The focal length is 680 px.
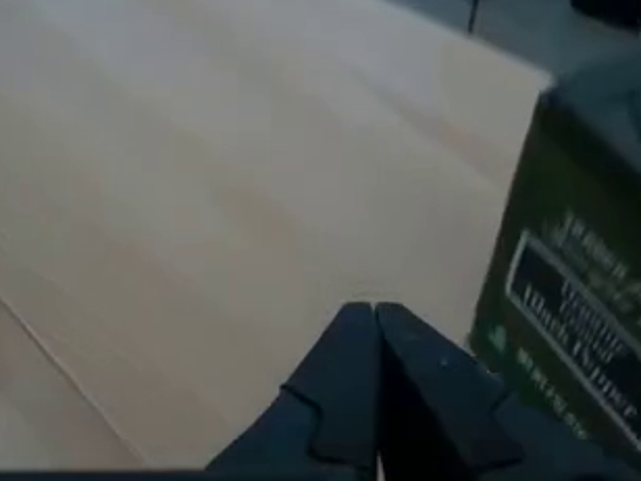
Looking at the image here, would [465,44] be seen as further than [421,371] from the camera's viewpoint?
Yes

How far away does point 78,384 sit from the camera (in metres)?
0.170

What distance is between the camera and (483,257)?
19.0 centimetres

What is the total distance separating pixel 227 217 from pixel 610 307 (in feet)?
0.370

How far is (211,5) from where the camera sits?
27.8cm

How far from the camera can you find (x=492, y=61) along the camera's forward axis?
252mm

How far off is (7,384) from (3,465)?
0.042m

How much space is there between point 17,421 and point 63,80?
6.71 inches

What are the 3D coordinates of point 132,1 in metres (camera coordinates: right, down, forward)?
(-0.080, -0.101, 0.280)

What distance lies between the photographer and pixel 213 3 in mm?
279

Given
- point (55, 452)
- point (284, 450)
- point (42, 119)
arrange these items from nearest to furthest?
point (284, 450) → point (42, 119) → point (55, 452)

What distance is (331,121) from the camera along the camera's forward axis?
0.229 m

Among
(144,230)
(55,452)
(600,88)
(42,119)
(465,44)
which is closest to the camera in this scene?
(600,88)

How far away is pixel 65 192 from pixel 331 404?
162 mm

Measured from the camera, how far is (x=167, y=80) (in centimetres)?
24.5

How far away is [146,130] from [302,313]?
92 mm

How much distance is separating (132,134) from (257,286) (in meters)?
0.078

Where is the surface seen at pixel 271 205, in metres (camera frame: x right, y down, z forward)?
(-0.015, -0.011, 0.204)

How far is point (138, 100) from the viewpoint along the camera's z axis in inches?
9.32

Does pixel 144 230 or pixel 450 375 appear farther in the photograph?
pixel 144 230

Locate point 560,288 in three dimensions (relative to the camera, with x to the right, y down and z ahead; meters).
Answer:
(0.048, 0.009, 0.136)

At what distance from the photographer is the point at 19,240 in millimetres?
197

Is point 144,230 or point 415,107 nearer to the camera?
point 144,230
